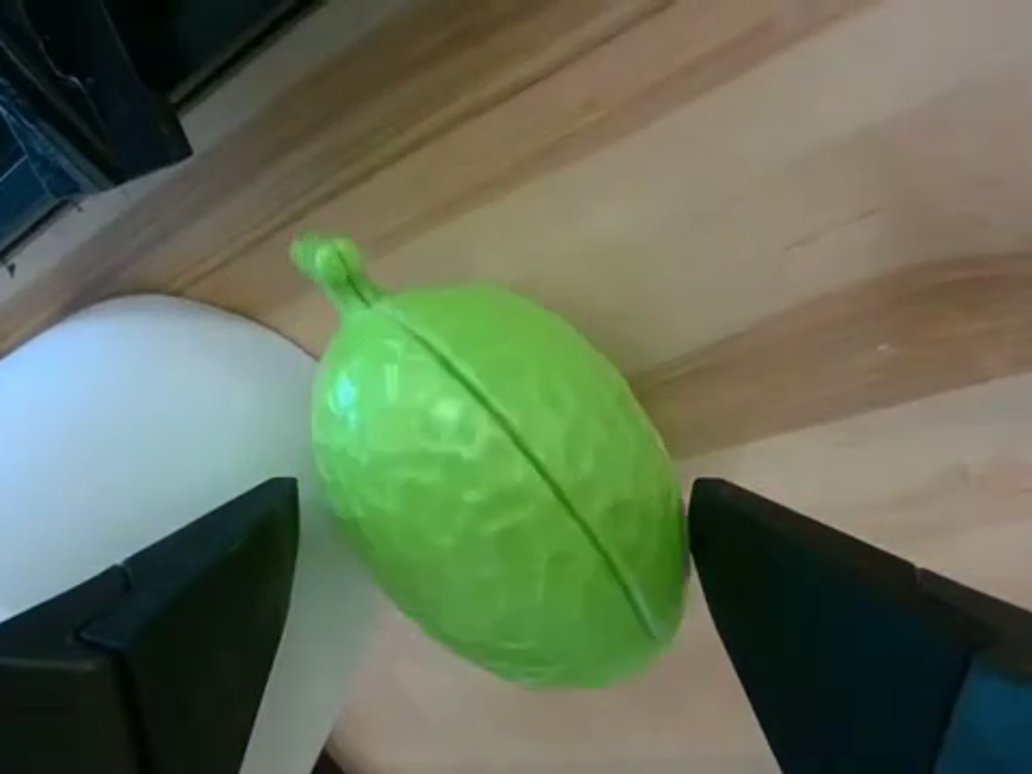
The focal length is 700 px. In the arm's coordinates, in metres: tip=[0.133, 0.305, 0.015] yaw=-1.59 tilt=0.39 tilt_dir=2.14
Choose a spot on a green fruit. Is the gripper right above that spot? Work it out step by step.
Green fruit: pixel (497, 517)
Spot straight below the gripper: (510, 514)
Offset right in the image ≈ 0.002 m
Offset up in the image ≈ 0.014 m
Image right, in the arm's axes = (cos(yaw), sin(yaw)) = (cos(-1.59), sin(-1.59)) = (-0.019, -1.000)
Image up, in the arm's axes = (-sin(yaw), cos(yaw)) = (1.000, -0.019)
Move = offset right × image right + offset up × image up = 0.002 × (-0.019, -1.000) + 0.014 × (1.000, -0.019) = (0.014, -0.002) m
Goal = tip + move = (0.133, 0.305) + (0.014, -0.002) = (0.147, 0.303) m
Distance to move = √(0.014² + (-0.002)²) = 0.014 m
Lined up (within 0.02 m)? 0.014 < 0.02, so yes
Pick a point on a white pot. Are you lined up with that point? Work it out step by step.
White pot: pixel (76, 495)
Spot straight below the gripper: (510, 514)
Offset right in the image ≈ -0.057 m
Offset up in the image ≈ 0.010 m
Image right, in the arm's axes = (cos(yaw), sin(yaw)) = (cos(-1.59), sin(-1.59)) = (-0.019, -1.000)
Image up, in the arm's axes = (-sin(yaw), cos(yaw)) = (1.000, -0.019)
Move = offset right × image right + offset up × image up = -0.057 × (-0.019, -1.000) + 0.010 × (1.000, -0.019) = (0.011, 0.057) m
Goal = tip + move = (0.133, 0.305) + (0.011, 0.057) = (0.144, 0.362) m
Distance to move = √(0.011² + 0.057²) = 0.058 m
Lined up (within 0.02 m)? 0.058 ≥ 0.02, so no
